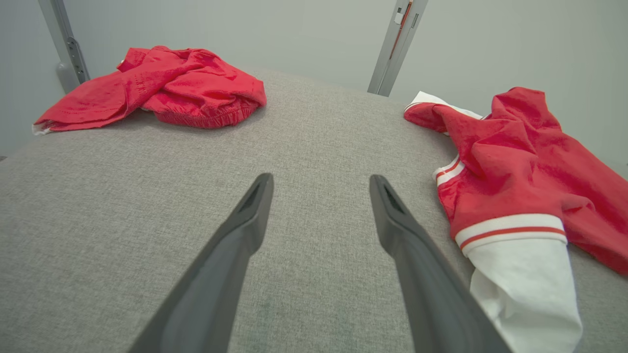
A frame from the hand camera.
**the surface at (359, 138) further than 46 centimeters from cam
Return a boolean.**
False

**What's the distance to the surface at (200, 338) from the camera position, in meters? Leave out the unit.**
0.053

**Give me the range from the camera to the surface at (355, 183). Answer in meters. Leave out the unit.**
0.238

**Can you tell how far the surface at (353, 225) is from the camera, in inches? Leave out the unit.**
8.0

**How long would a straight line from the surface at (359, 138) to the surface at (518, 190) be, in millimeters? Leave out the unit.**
164

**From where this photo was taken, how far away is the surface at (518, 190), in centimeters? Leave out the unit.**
18.3

